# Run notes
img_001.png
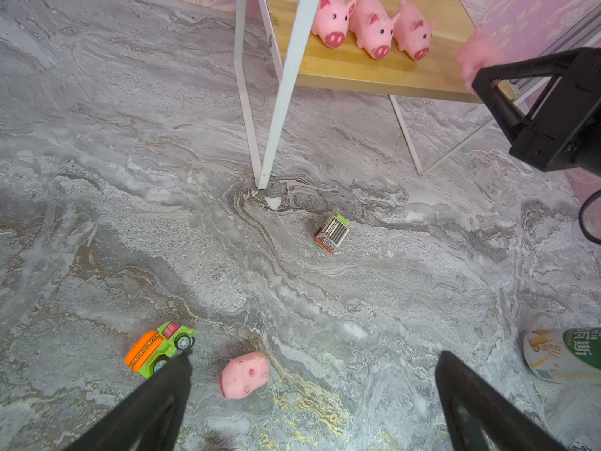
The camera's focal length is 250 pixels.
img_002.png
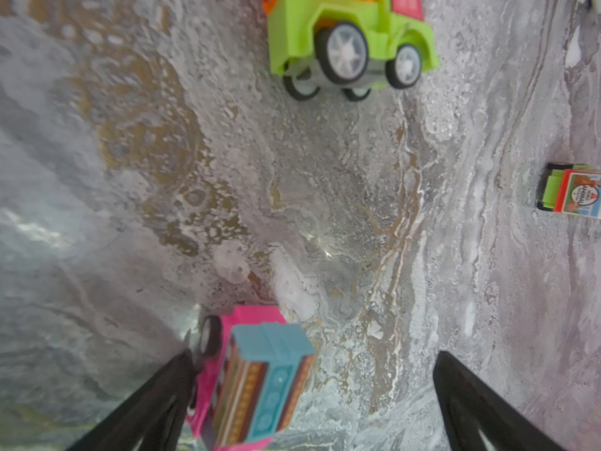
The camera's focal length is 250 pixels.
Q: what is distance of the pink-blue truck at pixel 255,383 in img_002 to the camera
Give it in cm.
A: around 7.6 cm
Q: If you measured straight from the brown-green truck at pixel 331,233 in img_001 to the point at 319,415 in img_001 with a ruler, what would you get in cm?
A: around 17.8 cm
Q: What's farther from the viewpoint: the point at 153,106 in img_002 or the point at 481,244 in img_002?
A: the point at 481,244 in img_002
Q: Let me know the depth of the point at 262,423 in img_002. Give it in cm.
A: around 8.3 cm
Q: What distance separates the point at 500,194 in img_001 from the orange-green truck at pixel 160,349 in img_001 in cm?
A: around 59.8 cm
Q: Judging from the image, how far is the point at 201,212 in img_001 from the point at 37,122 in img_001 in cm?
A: around 18.9 cm
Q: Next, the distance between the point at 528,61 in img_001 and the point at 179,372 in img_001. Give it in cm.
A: around 28.2 cm
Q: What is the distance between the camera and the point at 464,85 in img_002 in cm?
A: around 12.0 cm
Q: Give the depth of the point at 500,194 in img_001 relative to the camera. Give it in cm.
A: around 48.0 cm
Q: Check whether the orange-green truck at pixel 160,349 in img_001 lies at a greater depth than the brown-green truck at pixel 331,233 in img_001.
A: nope
